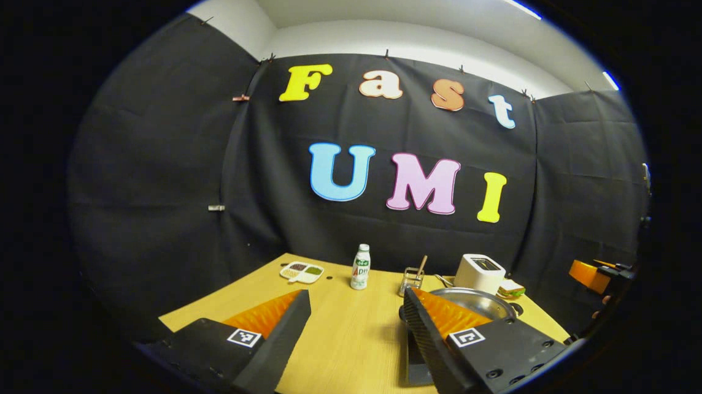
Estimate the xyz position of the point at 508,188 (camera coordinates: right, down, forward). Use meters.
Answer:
(0.902, -0.063, 0.864)

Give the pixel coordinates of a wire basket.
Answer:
(412, 278)

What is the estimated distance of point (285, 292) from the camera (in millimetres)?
586

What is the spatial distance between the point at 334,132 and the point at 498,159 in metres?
0.929

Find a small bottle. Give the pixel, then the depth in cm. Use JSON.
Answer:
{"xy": [361, 266], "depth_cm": 67.0}

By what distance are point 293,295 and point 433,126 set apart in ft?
3.467

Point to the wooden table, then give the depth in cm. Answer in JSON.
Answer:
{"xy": [345, 344], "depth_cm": 35.4}

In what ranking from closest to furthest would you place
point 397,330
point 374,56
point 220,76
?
point 397,330 → point 220,76 → point 374,56

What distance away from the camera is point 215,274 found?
2.544ft

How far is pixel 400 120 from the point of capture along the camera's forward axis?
0.944 meters

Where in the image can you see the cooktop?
[414, 369]

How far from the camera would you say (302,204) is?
97.0 centimetres

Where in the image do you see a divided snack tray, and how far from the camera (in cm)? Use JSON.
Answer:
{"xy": [302, 272], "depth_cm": 74.0}

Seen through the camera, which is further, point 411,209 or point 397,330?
point 411,209

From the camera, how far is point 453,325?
0.076 metres

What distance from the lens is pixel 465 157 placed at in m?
0.884

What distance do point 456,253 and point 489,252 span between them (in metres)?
0.224

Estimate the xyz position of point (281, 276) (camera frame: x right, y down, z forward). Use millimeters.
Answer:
(-286, 366, 704)

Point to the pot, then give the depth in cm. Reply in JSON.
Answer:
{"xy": [480, 303], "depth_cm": 40.9}

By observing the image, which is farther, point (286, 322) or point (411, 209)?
point (411, 209)

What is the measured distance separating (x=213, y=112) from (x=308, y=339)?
1191 millimetres

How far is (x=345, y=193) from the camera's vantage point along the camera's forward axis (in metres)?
0.956

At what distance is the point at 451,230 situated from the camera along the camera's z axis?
0.915 m
